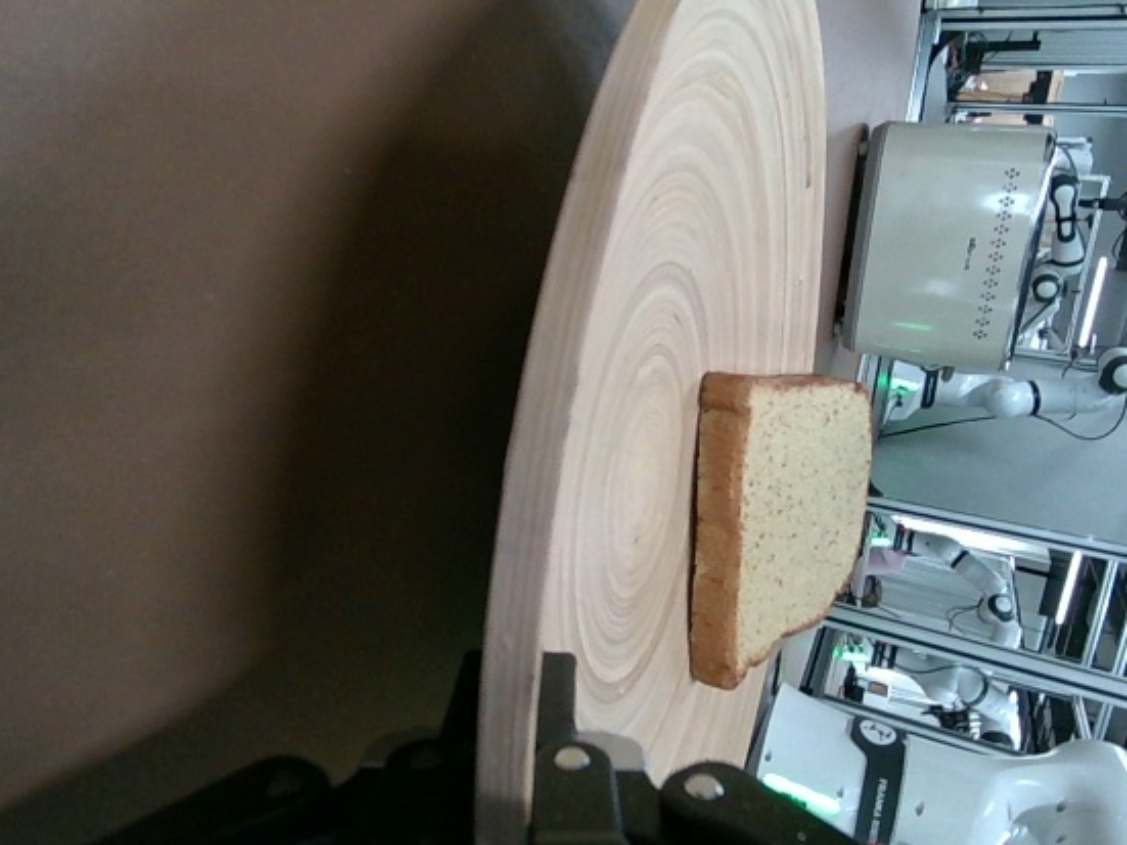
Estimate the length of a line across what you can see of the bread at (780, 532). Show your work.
Real span ≈ 10.5 cm
Endpoints: (776, 643), (787, 377)
Span in pixels = √((787 − 776)² + (643 − 377)²) = 266 px
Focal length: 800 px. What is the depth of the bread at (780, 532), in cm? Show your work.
Distance from the camera = focal length × real span / span in pixels = 800 × 10.5 / 266 = 31.6 cm
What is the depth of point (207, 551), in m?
0.120
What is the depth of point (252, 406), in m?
0.123
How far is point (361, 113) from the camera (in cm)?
13.5
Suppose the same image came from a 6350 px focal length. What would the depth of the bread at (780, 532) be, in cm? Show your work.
Distance from the camera = focal length × real span / span in pixels = 6350 × 10.5 / 266 = 250.7 cm
